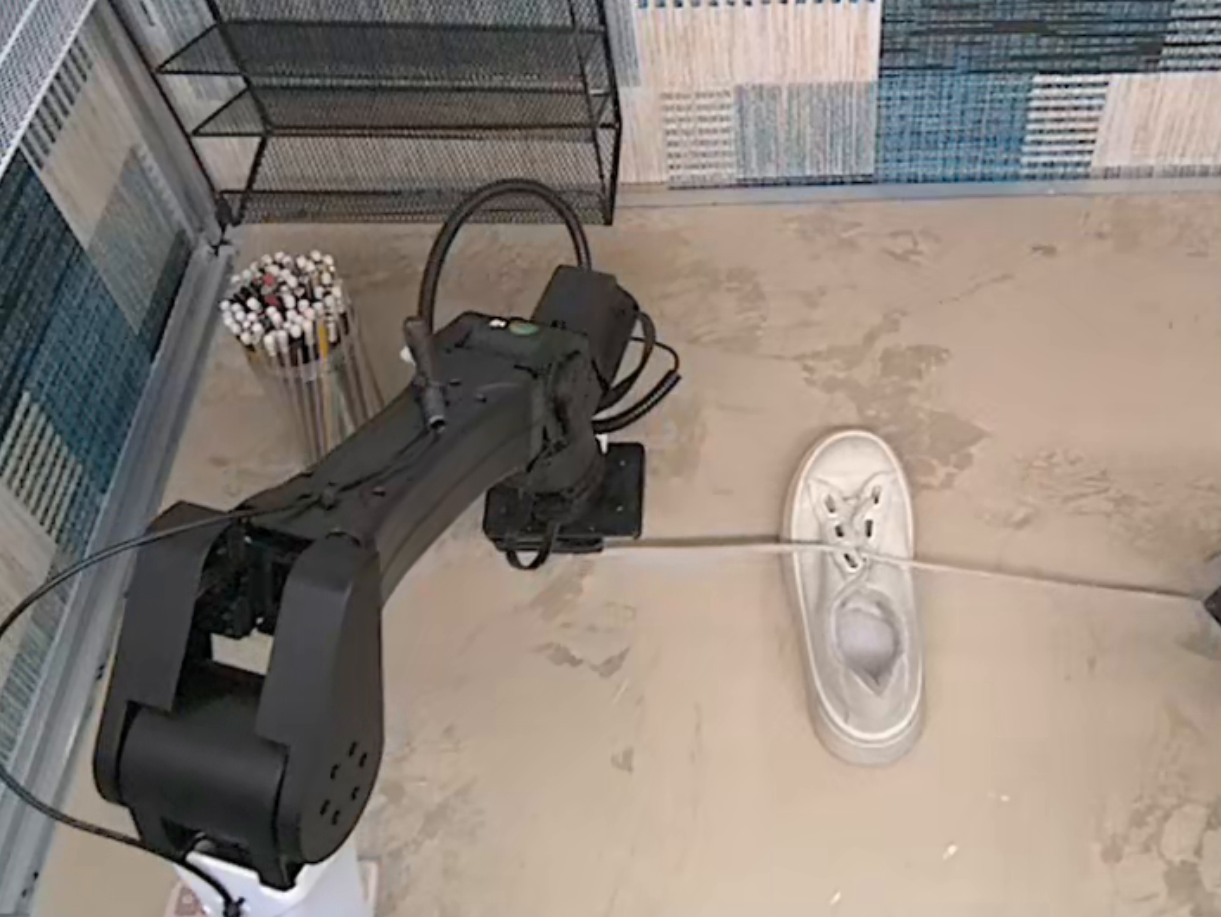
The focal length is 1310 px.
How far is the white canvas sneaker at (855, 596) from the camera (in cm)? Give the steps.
Opposite edges: (846, 427), (864, 764)
Actual span ≈ 24.5 cm
Span in the image = √((864 - 846)² + (764 - 427)²) = 337 px
Distance from the camera = focal length · actual span / span in the image = 1310 · 24.5 / 337 = 95.2 cm
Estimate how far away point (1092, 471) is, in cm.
103.6
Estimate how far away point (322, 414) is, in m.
0.976
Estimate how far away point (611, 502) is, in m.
0.846
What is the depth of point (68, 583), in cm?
103.1
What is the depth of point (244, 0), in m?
1.100
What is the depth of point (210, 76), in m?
1.149
